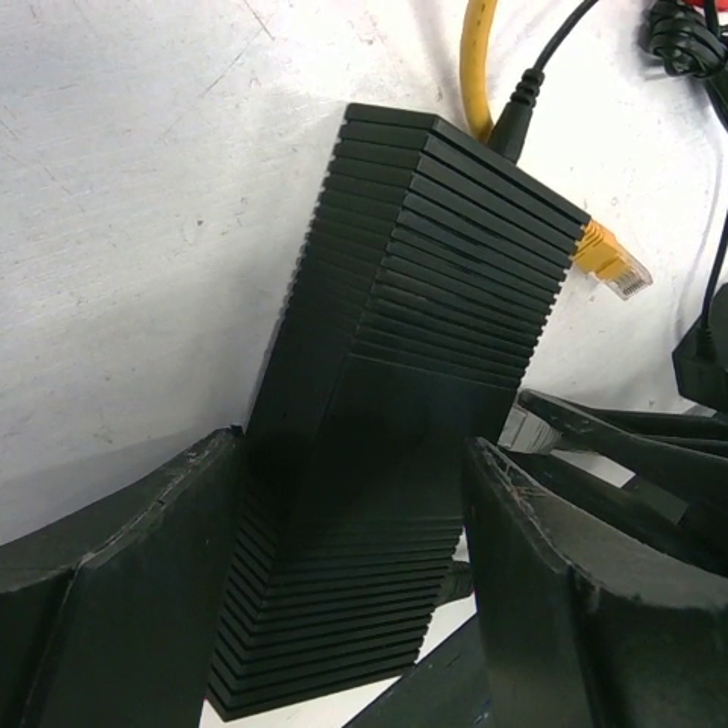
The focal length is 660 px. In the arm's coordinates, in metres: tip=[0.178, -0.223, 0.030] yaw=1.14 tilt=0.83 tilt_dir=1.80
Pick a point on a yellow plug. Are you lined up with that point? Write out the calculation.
Yellow plug: at (601, 257)
Going straight down, the gripper lands at: (349, 446)
Error right in the image ≈ 0.107 m
Error up in the image ≈ 0.025 m
Image right, in the arm's axes = (cos(yaw), sin(yaw)) = (cos(1.14), sin(1.14)) = (0.418, 0.909)
Image up, in the arm's axes = (-sin(yaw), cos(yaw)) = (-0.909, 0.418)
Move = error right × image right + error up × image up = 0.107 × (0.418, 0.909) + 0.025 × (-0.909, 0.418) = (0.022, 0.108) m
Goal = tip + move = (0.178, -0.223) + (0.022, 0.108) = (0.200, -0.115) m
Length of the move = √(0.022² + 0.108²) = 0.110 m
Lined up (within 0.02 m)? 0.110 ≥ 0.02, so no
